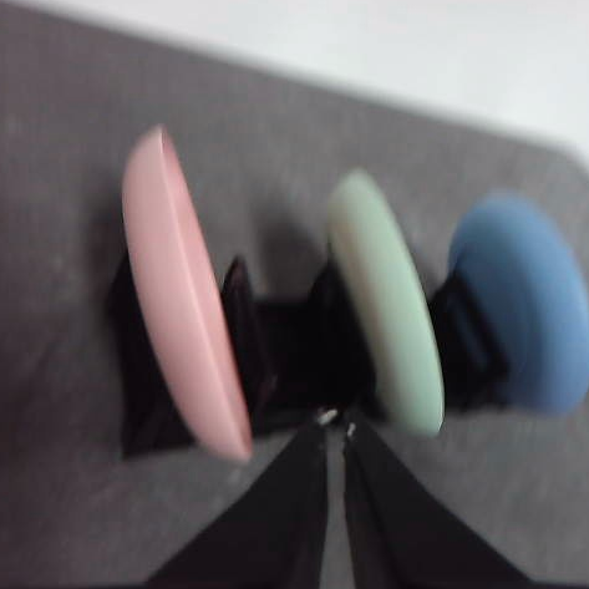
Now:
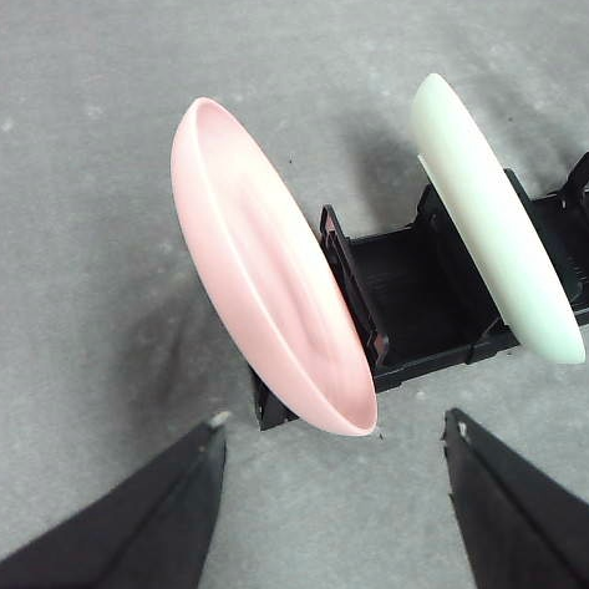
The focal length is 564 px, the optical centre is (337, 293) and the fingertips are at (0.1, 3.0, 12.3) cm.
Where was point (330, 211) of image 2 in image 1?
[241, 262]
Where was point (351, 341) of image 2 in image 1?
[234, 383]
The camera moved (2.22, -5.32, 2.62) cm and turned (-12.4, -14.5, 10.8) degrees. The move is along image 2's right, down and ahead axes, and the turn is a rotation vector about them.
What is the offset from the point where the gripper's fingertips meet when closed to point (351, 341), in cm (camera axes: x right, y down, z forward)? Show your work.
In image 1: (234, 383)
Lens distortion: small
Without the rotation = (234, 383) rotated by (12.4, 14.5, -10.8) degrees = (385, 264)
Disparity in y = 264 - 341 = -77 px
Pixels from centre = 264 - 293 = -29 px
Depth = (focal length · move down - pixels from centre · move ahead) / disparity = (564 · (-5.32) - (-29) · 2.62) / (-77) = (-3000.48 - (-75.98)) / (-77) = -2924.5 / (-77) = 38.0 cm
Right of the camera = (x - centre x) · depth / focal length = (351 - 337) · 38.0 / 564 = 0.9 cm
Down from the camera = (y - centre y) · depth / focal length = (341 - 293) · 38.0 / 564 = 3.2 cm
From the fingertips = (right, down, depth) - fingertips = (0.9, 3.2, 38.0) - (0.1, 3.0, 12.3) = (0.8, 0.2, 25.7) cm
Between the fingers? no
